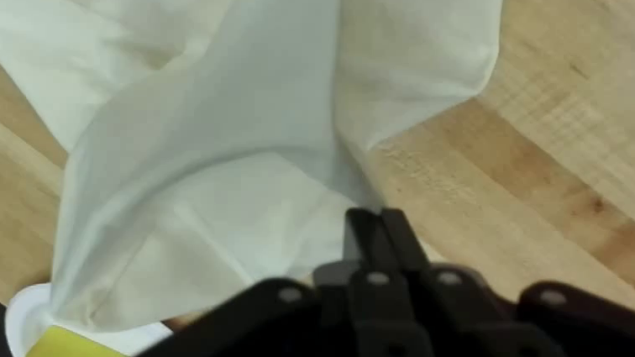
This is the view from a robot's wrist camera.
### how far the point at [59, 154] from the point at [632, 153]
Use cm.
32 cm.

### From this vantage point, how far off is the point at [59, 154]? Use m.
0.38 m.

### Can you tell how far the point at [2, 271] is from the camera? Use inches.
19 in.

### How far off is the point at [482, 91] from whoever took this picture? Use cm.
27 cm.

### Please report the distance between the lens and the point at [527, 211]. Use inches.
11 in.

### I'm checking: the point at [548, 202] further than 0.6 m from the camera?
Nope.

